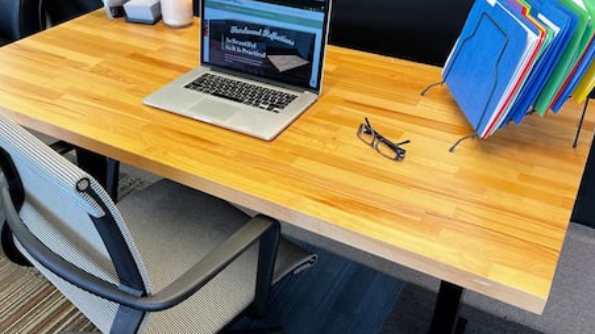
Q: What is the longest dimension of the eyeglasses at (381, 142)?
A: 13 centimetres or so.
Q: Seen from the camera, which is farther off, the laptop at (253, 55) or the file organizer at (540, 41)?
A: The more distant is the laptop.
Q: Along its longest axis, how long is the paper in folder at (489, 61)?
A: It measures roughly 29 centimetres.
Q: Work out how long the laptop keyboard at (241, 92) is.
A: 26 centimetres end to end.
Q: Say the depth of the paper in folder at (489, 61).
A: Estimated at 181 centimetres.
